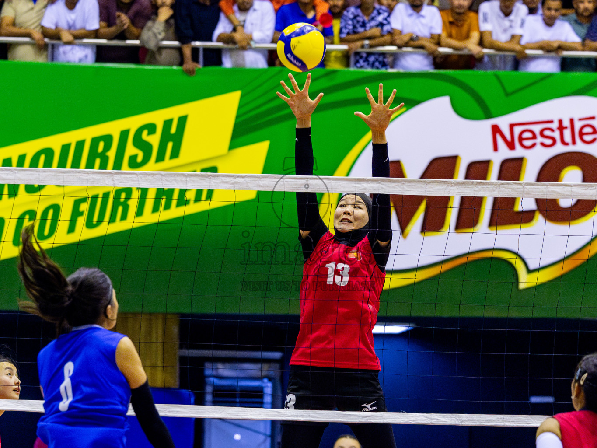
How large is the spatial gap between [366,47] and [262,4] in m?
1.38

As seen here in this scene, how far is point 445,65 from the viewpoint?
1602 cm

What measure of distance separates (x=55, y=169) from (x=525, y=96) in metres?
7.69

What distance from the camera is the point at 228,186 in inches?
352

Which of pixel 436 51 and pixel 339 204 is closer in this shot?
pixel 339 204

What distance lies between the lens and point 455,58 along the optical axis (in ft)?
52.3

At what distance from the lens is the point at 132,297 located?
48.9 ft

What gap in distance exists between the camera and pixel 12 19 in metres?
15.3

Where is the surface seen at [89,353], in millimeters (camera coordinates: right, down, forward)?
(-821, 509, 5221)

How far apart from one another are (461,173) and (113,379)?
10.3 metres

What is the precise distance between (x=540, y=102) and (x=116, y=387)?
423 inches

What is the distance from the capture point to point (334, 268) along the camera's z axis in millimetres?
8545

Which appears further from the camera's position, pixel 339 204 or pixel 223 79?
pixel 223 79

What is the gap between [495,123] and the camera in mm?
15133

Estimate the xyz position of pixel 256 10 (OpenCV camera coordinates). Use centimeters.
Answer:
(-50, -252, 1565)

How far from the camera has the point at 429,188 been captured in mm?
8760

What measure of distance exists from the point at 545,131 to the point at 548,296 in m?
1.89

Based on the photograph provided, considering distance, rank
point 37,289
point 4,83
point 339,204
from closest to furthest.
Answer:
point 37,289 < point 339,204 < point 4,83

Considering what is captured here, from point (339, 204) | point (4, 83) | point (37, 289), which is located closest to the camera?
point (37, 289)

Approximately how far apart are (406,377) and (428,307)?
388 cm

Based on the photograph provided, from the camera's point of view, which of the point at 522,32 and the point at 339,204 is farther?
the point at 522,32

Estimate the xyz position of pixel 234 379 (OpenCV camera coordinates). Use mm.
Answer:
(-917, 2234, 19038)

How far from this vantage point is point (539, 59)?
15613mm
